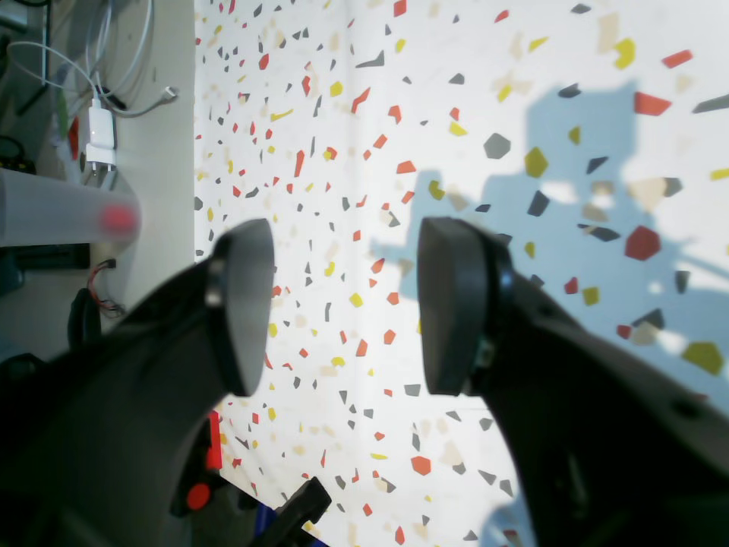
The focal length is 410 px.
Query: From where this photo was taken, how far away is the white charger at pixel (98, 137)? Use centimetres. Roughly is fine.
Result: 59 centimetres
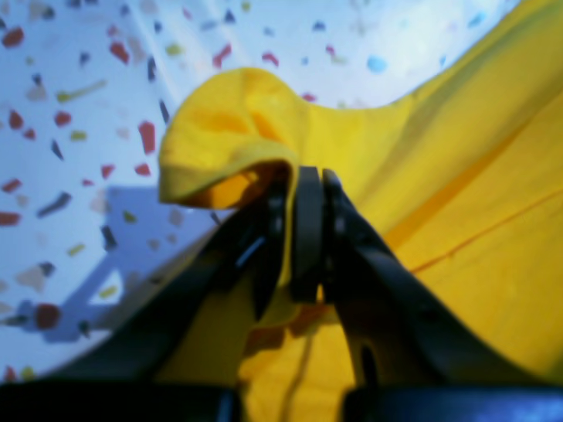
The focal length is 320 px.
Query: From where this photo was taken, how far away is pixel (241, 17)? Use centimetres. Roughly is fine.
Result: 21 centimetres
